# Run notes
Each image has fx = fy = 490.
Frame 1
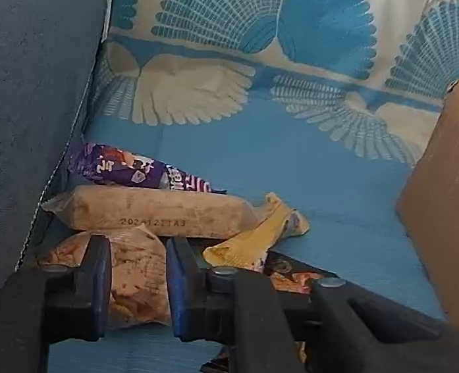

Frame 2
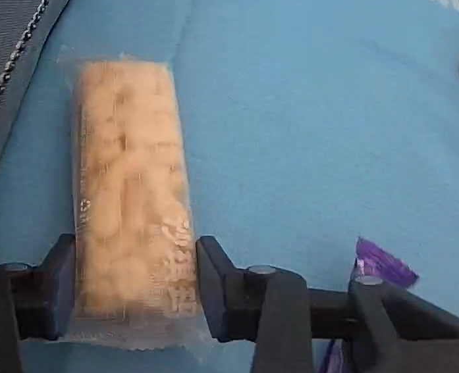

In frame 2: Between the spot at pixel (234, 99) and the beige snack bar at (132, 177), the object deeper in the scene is the spot at pixel (234, 99).
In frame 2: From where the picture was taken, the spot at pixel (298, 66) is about 0.282 meters away.
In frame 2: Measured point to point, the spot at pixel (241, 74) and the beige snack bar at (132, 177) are 0.133 meters apart.
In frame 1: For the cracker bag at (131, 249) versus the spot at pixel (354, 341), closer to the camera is the spot at pixel (354, 341).
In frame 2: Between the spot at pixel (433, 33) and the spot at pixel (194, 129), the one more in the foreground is the spot at pixel (194, 129).
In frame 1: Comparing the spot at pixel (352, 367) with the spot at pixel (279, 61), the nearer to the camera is the spot at pixel (352, 367).
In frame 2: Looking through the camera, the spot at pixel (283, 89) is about 0.267 meters away.
